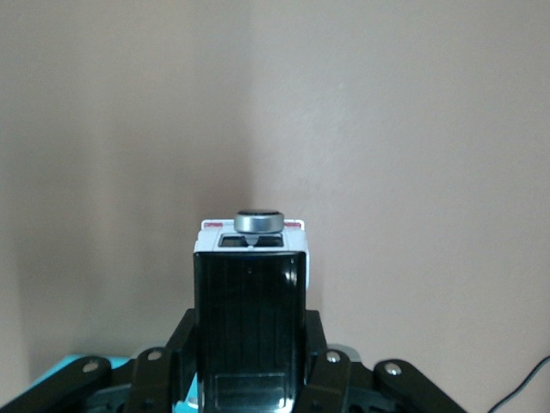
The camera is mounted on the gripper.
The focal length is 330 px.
I want to know how far the car seen at (249, 379) is from the camera.
=> It's 13.7 cm away.
Give me the depth of the spot at (105, 373).
=> 10.7 cm or so.
For the log: distance between the spot at (226, 75) and the car seen at (249, 379)?
=> roughly 28.2 cm
What's the depth to the spot at (173, 271)?
=> I'd estimate 36.0 cm.
From the camera's point of view, is the spot at (92, 317) or the spot at (105, 398) farther away?
=> The more distant is the spot at (92, 317).
